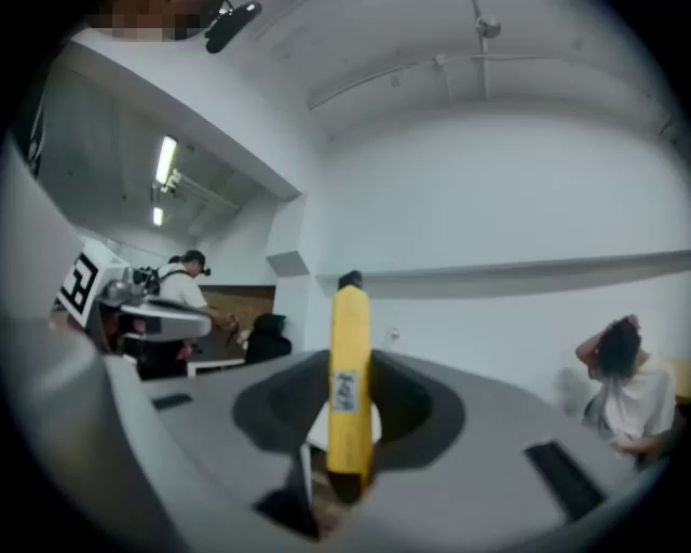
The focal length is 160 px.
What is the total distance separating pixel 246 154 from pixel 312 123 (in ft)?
3.258

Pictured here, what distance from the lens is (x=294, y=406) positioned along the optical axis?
0.235ft

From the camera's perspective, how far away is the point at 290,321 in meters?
1.100

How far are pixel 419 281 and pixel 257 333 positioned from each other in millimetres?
1155

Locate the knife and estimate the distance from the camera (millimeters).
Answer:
(350, 378), 104 millimeters

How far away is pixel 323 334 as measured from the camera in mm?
1159

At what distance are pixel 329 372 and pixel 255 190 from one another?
3148 mm

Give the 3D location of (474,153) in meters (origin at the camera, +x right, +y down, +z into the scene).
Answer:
(0.809, -0.764, 0.746)

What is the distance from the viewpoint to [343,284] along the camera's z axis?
0.138 meters

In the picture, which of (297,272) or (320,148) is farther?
(320,148)

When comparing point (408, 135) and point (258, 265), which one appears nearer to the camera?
point (408, 135)

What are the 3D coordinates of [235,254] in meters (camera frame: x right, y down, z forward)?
(-1.621, -0.266, 2.063)

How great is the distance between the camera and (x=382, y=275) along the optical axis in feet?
3.334

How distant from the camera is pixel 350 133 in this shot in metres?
1.430

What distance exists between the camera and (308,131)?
1.289m

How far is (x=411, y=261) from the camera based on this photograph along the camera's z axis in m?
0.810

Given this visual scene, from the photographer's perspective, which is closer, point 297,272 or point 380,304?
point 380,304

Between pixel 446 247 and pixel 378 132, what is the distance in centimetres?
129.4
